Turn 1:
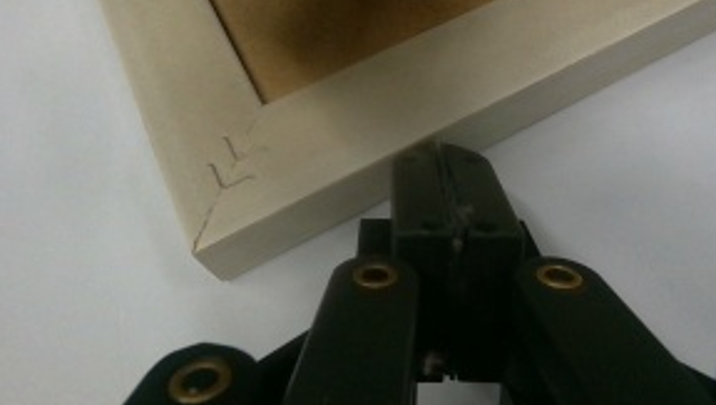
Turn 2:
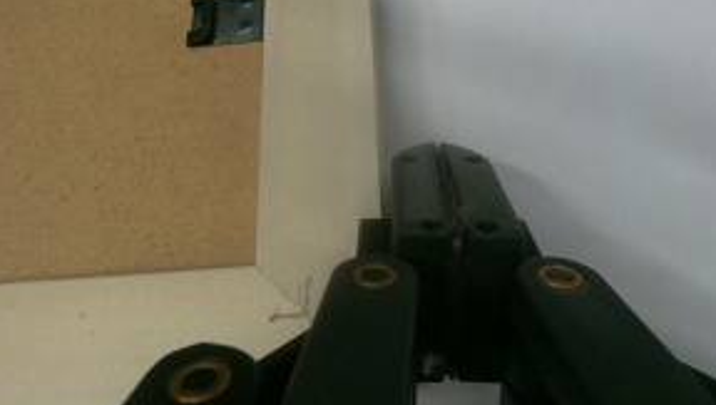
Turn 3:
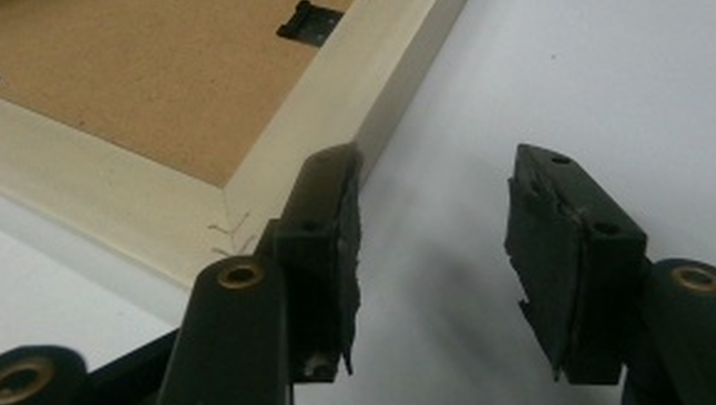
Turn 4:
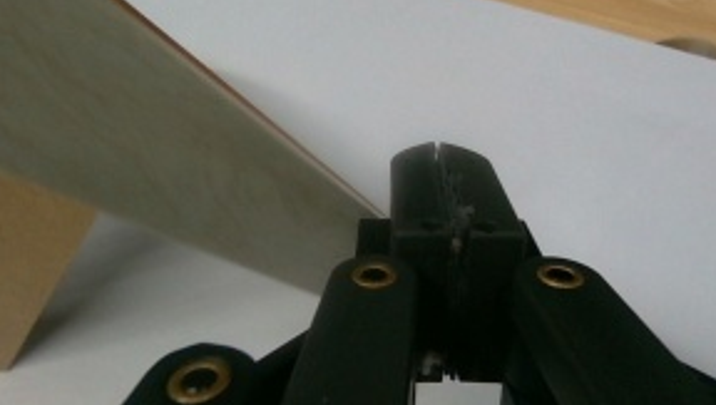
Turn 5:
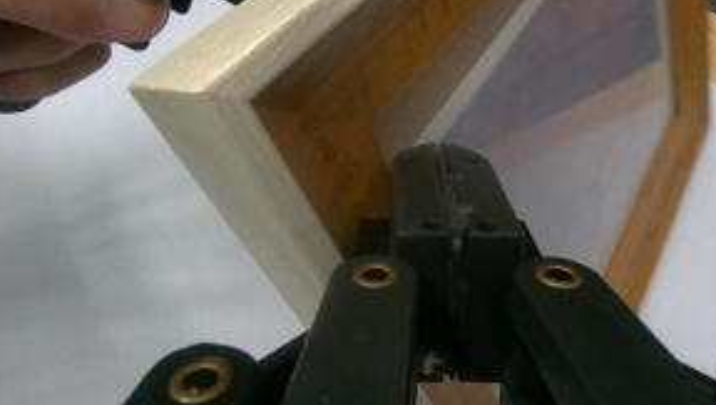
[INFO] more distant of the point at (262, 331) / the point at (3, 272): point at (3, 272)
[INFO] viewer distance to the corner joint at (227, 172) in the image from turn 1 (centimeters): 10.3
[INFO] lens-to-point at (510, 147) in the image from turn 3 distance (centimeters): 13.8
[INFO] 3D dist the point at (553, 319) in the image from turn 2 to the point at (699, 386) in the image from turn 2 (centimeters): 1.6
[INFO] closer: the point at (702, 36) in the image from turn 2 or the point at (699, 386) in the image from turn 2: point at (699, 386) in the image from turn 2
